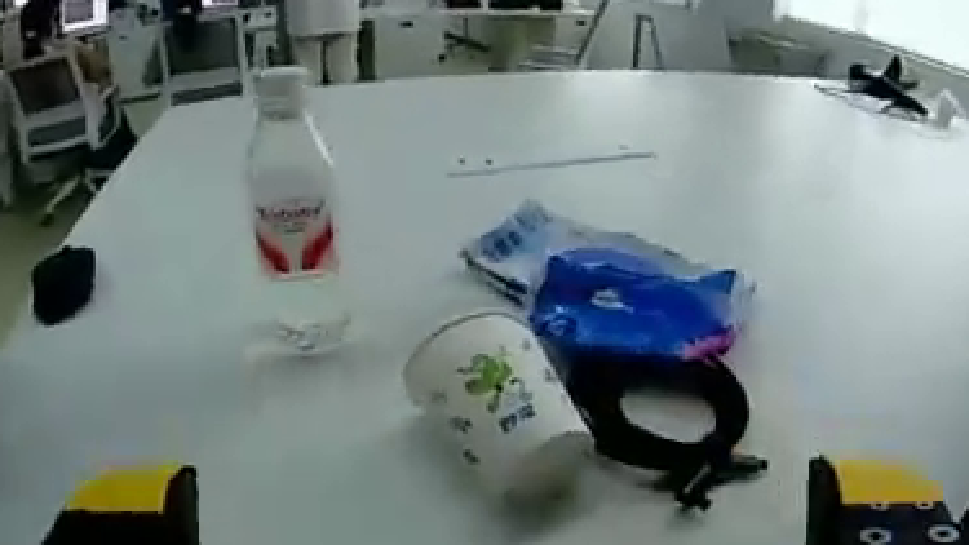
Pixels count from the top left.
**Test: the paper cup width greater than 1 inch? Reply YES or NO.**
YES.

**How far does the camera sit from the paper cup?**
9 inches.

